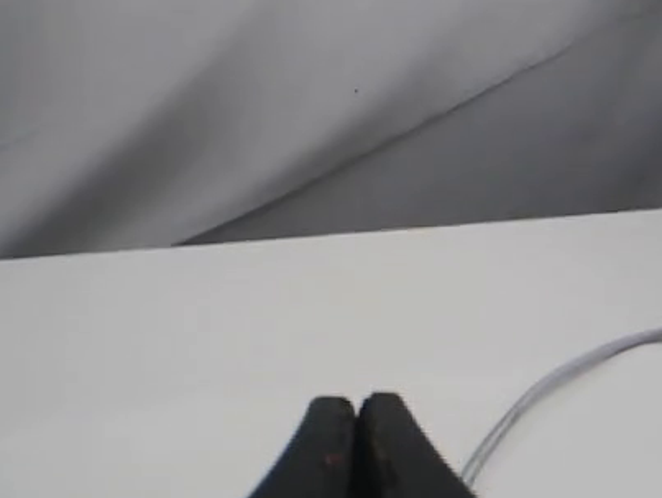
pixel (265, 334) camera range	56.3 cm
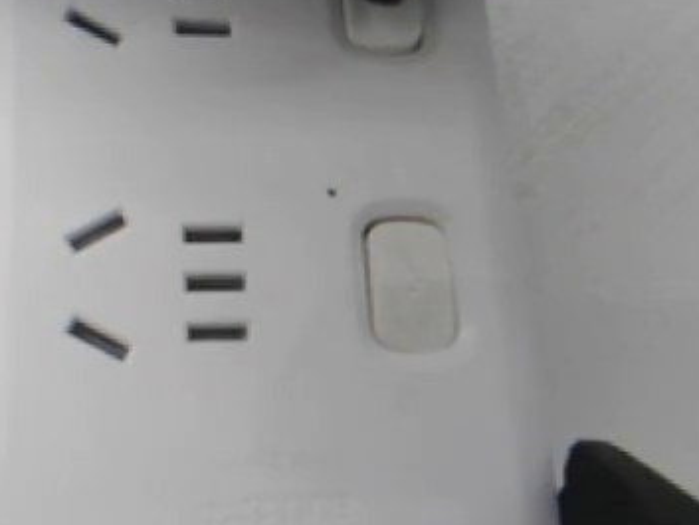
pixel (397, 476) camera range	11.7 cm
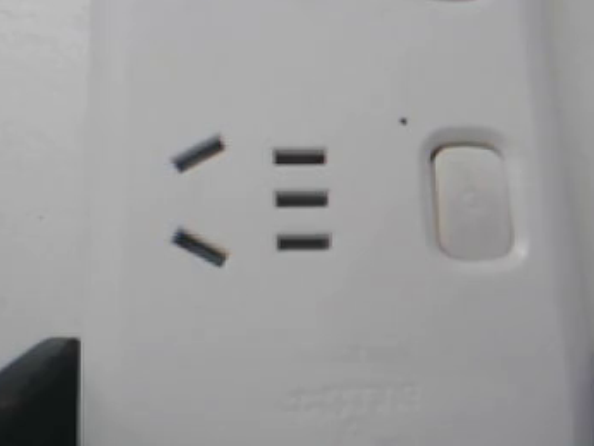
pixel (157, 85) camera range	12.5 cm
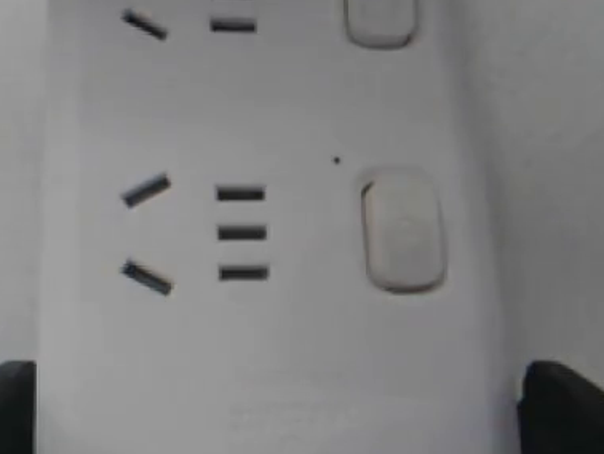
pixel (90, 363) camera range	11.1 cm
